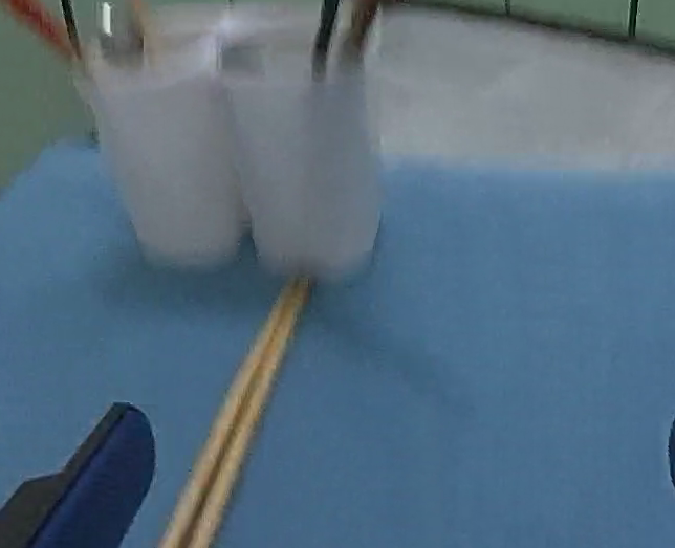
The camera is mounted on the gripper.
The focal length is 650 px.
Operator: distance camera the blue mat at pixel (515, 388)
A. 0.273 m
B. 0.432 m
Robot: A.
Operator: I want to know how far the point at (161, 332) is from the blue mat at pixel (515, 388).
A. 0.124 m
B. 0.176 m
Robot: B.
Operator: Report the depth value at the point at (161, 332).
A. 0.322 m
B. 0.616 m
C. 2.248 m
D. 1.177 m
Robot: A.
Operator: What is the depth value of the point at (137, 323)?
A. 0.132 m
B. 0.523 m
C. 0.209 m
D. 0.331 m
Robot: D.
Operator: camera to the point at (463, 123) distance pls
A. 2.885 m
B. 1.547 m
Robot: B.
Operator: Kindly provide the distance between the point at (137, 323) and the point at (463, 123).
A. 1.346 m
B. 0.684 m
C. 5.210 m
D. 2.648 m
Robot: A.
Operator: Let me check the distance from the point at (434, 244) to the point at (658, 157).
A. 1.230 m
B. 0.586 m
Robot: A.
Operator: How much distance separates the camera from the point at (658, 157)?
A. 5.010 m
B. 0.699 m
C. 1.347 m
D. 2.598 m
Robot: C.
